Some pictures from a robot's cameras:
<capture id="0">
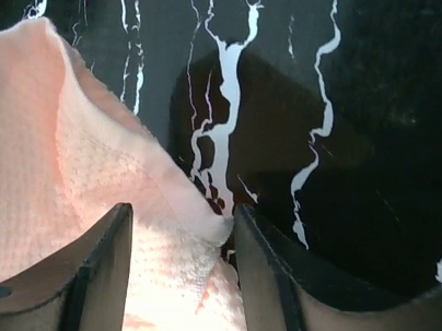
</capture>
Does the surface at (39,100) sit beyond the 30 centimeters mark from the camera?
no
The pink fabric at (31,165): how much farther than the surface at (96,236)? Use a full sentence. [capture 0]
The distance from the camera to the pink fabric at (31,165) exceeds that to the surface at (96,236) by 4.4 centimeters.
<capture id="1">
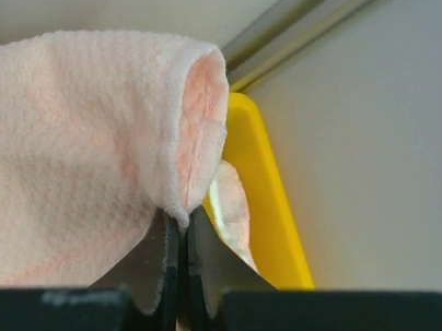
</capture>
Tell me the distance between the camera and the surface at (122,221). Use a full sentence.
In camera coordinates, the surface at (122,221) has a depth of 14.6 centimeters.
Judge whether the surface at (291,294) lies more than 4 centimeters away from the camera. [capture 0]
yes
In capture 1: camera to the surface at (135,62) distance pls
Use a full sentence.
The image puts the surface at (135,62) at a depth of 12.7 centimeters.
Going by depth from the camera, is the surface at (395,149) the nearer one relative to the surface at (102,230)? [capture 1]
no
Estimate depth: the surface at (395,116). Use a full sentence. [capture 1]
The camera depth at the surface at (395,116) is 25.6 centimeters.
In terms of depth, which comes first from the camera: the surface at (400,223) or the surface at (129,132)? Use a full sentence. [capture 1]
Weighing the surface at (400,223) against the surface at (129,132) for camera distance, the nearer is the surface at (129,132).
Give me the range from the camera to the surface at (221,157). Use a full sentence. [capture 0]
The surface at (221,157) is at a depth of 15.8 centimeters.
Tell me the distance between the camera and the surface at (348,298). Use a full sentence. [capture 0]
The distance from the camera to the surface at (348,298) is 7.1 centimeters.
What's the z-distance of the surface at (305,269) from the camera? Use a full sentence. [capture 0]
Along the camera's viewing axis, the surface at (305,269) is 9.0 centimeters out.
